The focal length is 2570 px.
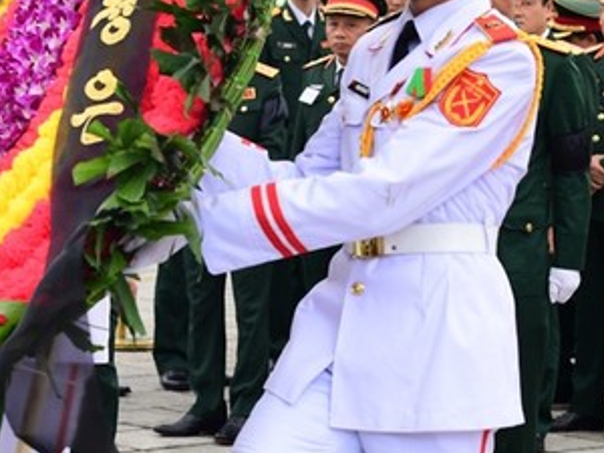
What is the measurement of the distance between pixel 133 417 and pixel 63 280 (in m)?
6.36

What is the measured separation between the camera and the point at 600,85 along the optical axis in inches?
465

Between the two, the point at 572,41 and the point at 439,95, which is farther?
the point at 572,41

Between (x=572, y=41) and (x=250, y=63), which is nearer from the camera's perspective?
(x=250, y=63)

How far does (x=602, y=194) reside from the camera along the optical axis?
11587mm

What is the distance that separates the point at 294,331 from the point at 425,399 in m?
0.36

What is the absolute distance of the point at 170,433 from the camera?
10537 mm

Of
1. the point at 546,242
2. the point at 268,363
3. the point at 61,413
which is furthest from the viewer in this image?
the point at 268,363

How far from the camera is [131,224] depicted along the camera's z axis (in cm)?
468

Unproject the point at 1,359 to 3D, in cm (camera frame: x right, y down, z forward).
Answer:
(-54, 24, 463)

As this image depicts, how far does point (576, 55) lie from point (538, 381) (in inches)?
60.0

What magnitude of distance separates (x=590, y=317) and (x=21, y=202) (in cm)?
683

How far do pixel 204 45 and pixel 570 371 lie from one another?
738 centimetres

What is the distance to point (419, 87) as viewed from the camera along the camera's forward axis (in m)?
5.07

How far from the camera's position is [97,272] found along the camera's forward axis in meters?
4.72

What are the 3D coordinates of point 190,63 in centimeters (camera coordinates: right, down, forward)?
(-21, -30, 482)

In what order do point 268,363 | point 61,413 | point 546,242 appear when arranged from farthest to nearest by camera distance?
point 268,363 > point 546,242 > point 61,413

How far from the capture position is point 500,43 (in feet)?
16.8

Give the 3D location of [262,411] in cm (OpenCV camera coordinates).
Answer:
(-8, 37, 506)

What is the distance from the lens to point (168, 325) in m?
11.9

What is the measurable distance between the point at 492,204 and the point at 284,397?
0.59m

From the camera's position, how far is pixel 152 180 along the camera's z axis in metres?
4.78

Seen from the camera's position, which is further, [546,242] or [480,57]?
[546,242]
